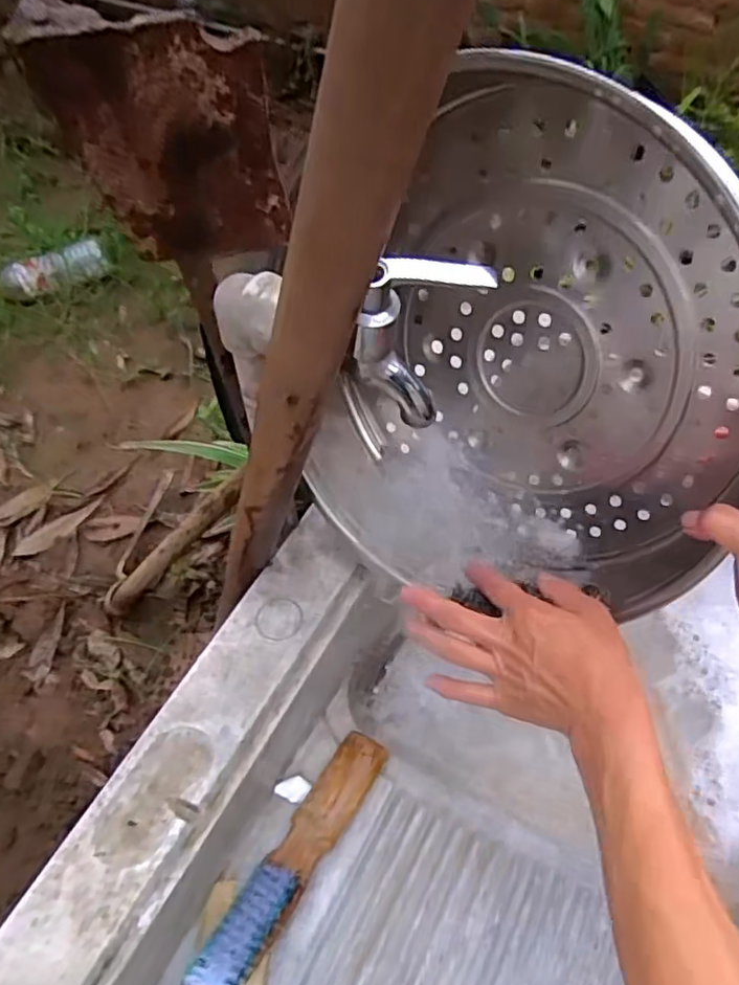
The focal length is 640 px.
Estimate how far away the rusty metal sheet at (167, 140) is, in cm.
29.2
